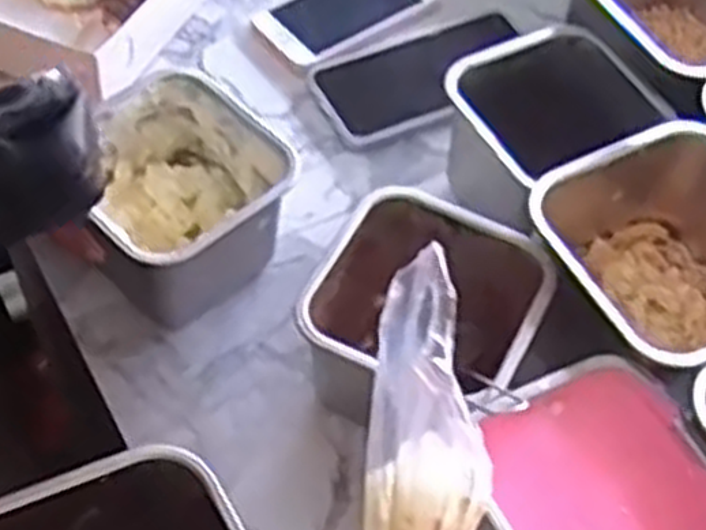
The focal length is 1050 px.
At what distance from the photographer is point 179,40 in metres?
0.803

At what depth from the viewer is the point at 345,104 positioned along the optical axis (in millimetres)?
766

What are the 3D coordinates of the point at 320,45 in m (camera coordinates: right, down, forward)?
(-0.024, -0.161, 0.799)

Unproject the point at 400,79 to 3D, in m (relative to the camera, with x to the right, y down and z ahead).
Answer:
(0.034, -0.132, 0.774)

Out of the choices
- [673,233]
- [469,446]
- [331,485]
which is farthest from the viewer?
[673,233]

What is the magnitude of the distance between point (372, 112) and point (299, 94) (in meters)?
0.057

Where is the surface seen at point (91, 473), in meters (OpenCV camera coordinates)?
(-0.124, 0.099, 0.489)

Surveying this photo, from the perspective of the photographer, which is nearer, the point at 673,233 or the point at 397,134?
the point at 673,233

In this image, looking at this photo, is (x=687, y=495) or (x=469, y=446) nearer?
(x=469, y=446)

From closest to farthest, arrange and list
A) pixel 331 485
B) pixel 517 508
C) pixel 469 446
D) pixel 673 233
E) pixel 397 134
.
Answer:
1. pixel 469 446
2. pixel 517 508
3. pixel 331 485
4. pixel 673 233
5. pixel 397 134

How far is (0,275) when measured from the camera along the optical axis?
3.651 feet

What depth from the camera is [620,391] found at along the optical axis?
53.8 cm

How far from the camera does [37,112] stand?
492 mm

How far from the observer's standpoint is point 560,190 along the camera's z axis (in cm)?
62.1

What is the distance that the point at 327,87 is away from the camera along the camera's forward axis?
0.776 metres

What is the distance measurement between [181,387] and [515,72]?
0.290 meters

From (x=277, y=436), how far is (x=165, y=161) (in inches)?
7.87

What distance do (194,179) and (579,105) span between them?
0.251m

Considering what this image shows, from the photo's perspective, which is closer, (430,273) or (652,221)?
(430,273)

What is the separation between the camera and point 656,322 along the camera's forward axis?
635mm

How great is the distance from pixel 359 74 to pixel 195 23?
0.134 metres

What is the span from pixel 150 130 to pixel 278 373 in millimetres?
174

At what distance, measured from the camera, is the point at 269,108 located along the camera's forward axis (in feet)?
2.532
